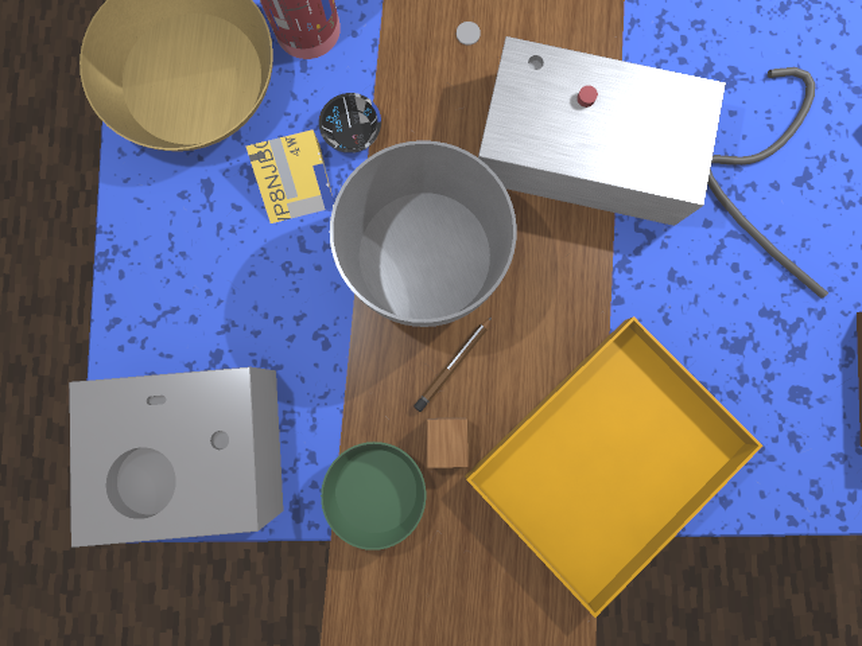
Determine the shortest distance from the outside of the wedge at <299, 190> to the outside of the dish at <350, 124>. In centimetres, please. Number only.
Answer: 0.4
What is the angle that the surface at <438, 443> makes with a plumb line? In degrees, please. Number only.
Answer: 90
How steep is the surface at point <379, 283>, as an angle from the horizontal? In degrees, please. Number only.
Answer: 0
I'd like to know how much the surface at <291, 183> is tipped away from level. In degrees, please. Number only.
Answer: 24
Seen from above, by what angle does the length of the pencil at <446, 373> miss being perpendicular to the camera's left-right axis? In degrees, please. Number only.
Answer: 40
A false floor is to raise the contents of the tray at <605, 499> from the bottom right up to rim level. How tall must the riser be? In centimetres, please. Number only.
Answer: 1.9
